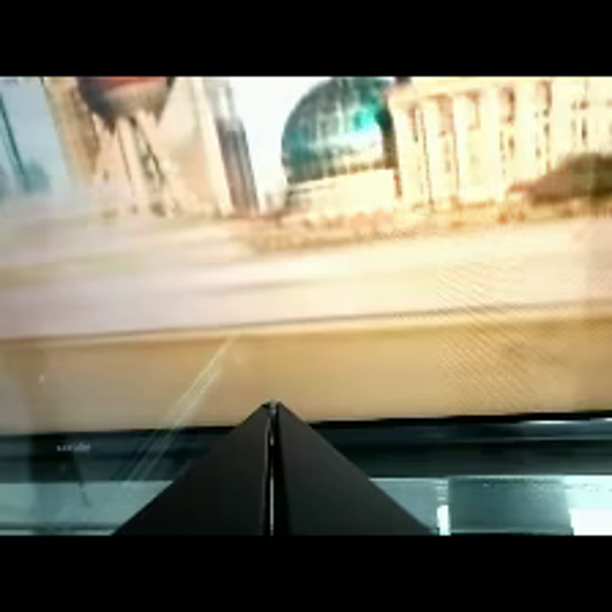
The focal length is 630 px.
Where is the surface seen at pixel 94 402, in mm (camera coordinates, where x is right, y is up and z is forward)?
(-127, -47, 465)

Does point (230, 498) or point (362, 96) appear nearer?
point (230, 498)

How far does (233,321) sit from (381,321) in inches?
3.76

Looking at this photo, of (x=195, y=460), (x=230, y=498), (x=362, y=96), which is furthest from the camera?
(x=195, y=460)

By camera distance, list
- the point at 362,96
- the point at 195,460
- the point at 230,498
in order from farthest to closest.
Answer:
the point at 195,460 → the point at 362,96 → the point at 230,498

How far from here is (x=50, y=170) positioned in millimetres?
399

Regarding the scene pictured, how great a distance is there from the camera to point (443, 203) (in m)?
0.348

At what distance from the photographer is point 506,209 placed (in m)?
0.341

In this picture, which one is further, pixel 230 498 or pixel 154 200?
pixel 154 200

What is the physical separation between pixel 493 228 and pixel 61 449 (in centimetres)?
35.0

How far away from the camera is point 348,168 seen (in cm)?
35.3

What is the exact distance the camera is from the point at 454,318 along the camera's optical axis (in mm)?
373

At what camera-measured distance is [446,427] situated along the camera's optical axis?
40.0cm

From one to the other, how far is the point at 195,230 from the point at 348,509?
0.934ft

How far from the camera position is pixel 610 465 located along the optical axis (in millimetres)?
368

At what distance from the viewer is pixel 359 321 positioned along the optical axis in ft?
1.277

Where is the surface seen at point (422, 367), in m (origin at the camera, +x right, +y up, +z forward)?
(0.098, -0.017, 0.391)

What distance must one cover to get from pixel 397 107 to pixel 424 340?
0.446ft

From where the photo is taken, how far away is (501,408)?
388mm

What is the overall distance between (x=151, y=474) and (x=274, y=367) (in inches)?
5.36

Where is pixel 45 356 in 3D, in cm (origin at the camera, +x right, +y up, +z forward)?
(-16.2, -1.2, 46.0)

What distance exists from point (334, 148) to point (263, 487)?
254mm

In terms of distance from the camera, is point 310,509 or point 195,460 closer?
point 310,509
